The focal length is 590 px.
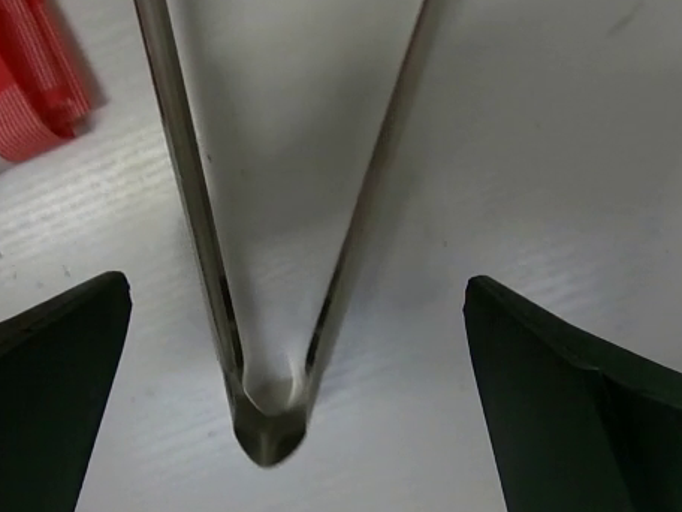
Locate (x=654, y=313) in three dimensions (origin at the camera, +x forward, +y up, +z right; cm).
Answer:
(17.7, -1.7, 9.2)

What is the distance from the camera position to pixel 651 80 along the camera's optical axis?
15.6 cm

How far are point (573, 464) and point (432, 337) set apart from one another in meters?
0.09

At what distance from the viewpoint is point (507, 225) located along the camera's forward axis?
0.555 feet

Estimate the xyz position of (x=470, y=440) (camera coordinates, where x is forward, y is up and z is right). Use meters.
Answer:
(0.192, -0.058, 0.041)

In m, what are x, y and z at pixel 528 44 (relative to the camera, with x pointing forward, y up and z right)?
(0.153, 0.056, 0.050)

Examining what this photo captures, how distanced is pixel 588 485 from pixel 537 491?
21 millimetres

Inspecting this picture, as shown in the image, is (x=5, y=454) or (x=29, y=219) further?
(x=29, y=219)

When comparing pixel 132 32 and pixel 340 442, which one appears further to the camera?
pixel 340 442

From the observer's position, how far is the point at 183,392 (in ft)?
0.62

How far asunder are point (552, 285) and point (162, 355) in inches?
4.73

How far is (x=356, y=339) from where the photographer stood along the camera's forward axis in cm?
18.1

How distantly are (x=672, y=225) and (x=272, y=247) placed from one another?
11.4 centimetres

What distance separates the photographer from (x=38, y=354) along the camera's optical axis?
4.04 inches

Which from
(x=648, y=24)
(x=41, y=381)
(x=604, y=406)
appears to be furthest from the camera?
(x=648, y=24)

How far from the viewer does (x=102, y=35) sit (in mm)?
153

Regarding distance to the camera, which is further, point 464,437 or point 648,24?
point 464,437

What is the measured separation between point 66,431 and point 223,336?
6.9cm

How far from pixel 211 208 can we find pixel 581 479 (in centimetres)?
11.7

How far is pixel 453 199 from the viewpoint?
167mm

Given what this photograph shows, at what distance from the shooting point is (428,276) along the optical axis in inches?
6.86

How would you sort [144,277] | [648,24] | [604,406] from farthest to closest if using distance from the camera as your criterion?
[144,277]
[648,24]
[604,406]

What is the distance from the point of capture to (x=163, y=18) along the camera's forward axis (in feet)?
0.50
